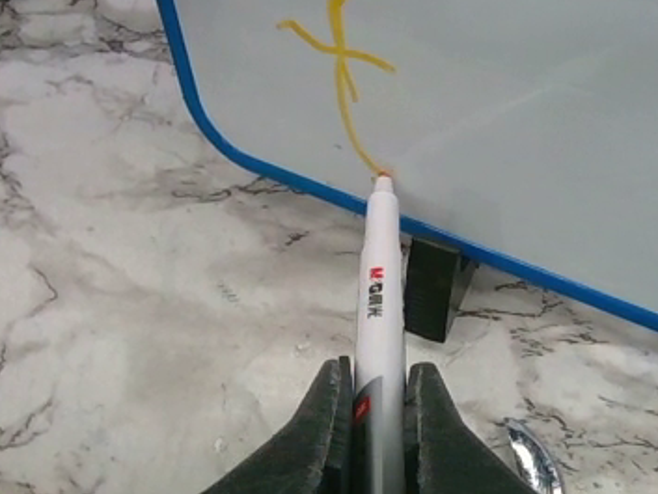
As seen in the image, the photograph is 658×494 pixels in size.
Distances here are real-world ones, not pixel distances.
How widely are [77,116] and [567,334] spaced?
0.190 metres

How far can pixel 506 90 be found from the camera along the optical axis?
16.3 cm

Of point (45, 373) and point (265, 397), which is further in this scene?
point (45, 373)

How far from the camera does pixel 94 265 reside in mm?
252

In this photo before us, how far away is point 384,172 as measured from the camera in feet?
0.655

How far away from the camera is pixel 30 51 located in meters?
0.298

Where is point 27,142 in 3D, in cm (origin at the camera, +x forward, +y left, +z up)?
(28.1, 10.8, 3.7)

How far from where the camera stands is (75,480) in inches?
8.87

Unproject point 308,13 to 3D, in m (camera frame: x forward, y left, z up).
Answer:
(0.181, 0.004, 0.056)

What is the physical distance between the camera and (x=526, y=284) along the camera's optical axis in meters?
0.208

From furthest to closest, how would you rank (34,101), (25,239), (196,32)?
(34,101) > (25,239) > (196,32)

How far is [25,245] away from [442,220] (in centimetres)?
14.9

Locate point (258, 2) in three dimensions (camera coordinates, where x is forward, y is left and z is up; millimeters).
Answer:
(187, 17, 60)

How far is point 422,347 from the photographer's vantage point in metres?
0.209

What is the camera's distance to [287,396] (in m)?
0.216

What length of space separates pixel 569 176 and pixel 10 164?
20.4cm

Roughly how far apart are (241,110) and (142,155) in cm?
6.1

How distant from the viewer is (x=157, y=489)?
21.6 centimetres

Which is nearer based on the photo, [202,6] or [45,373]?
[202,6]

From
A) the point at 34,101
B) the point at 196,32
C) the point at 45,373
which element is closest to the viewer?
the point at 196,32

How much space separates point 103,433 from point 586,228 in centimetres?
15.5

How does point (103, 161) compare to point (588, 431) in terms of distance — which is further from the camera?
point (103, 161)

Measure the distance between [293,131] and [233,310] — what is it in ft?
0.195
